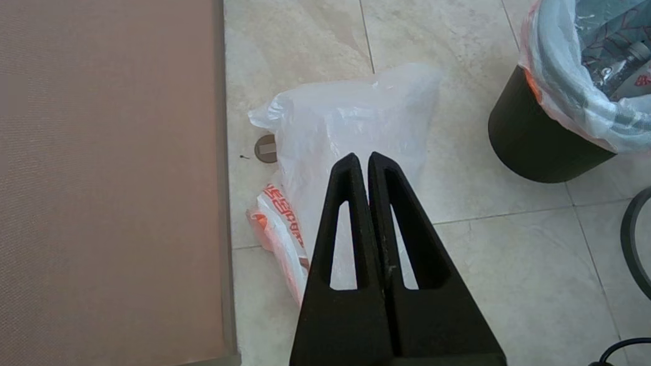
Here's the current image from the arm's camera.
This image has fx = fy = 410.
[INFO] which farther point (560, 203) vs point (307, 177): point (560, 203)
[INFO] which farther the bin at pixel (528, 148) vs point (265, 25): point (265, 25)
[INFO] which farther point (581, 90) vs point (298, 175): point (298, 175)
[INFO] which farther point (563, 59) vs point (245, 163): point (245, 163)
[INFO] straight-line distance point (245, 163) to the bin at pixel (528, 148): 49 cm
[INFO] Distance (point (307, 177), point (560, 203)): 46 cm
